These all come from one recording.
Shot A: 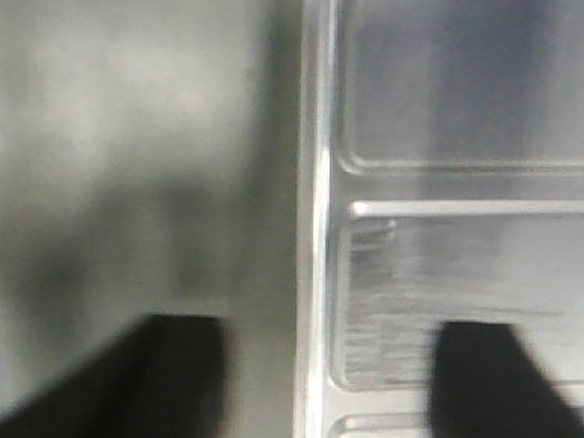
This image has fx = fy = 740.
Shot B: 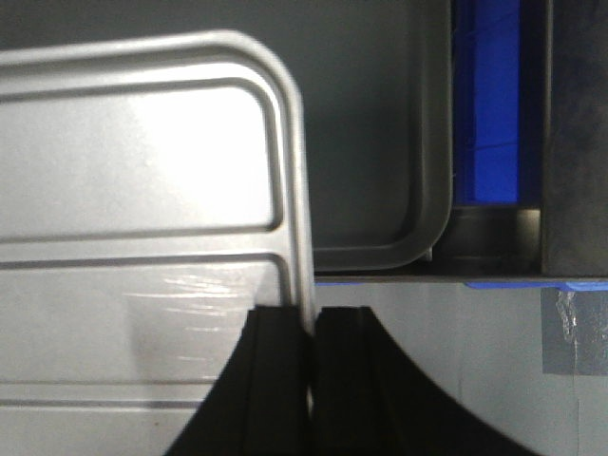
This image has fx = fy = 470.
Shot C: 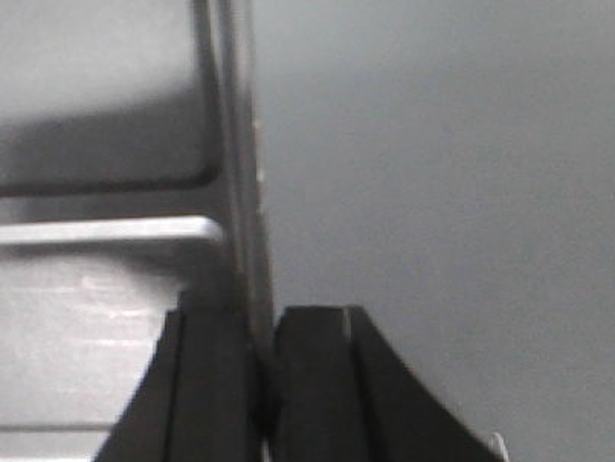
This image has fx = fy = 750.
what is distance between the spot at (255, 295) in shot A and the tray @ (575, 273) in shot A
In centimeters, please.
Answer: Roughly 6.9 centimeters in a straight line.
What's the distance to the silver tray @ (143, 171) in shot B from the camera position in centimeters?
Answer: Around 13.0 centimeters.
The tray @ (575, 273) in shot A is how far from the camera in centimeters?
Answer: 16.0 centimeters from the camera.
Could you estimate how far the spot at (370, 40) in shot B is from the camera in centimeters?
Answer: About 25.8 centimeters from the camera.
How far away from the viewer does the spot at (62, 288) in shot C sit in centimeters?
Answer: The depth is 13.7 centimeters.
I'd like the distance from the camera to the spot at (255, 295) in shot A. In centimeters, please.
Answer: 15.7 centimeters, roughly.
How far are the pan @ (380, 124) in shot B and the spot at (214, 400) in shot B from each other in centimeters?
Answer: Around 20.7 centimeters.
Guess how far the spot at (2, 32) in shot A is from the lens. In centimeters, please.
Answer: Depth: 13.8 centimeters.
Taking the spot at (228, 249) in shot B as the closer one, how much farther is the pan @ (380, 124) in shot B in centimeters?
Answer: Something like 12.9 centimeters.
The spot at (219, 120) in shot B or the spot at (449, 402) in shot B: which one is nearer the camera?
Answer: The spot at (449, 402) in shot B is the nearer one.
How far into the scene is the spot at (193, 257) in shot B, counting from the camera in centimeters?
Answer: Depth: 13.3 centimeters.
